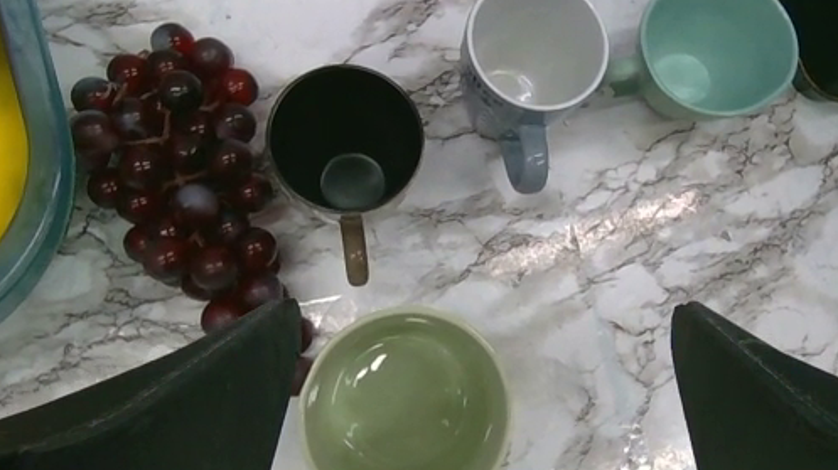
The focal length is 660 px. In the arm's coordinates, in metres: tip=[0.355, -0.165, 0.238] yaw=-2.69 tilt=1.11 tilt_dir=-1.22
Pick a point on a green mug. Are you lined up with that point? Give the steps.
Green mug: at (407, 415)
Going straight down, the gripper lands at: (420, 357)
Gap right in the picture ≈ -0.005 m
Gap up in the picture ≈ -0.030 m
Picture right, in the arm's axes = (cos(yaw), sin(yaw)) = (cos(-2.69), sin(-2.69)) = (-0.900, -0.436)
Picture up, in the arm's axes = (-sin(yaw), cos(yaw)) = (0.436, -0.900)
Move = gap right × picture right + gap up × picture up = -0.005 × (-0.900, -0.436) + (-0.030) × (0.436, -0.900) = (-0.009, 0.029) m
Target = tip + move = (0.355, -0.165) + (-0.009, 0.029) = (0.346, -0.136) m
Length of the move = √((-0.009)² + 0.029²) = 0.030 m
Lined up (within 0.02 m)? 0.030 ≥ 0.02, so no
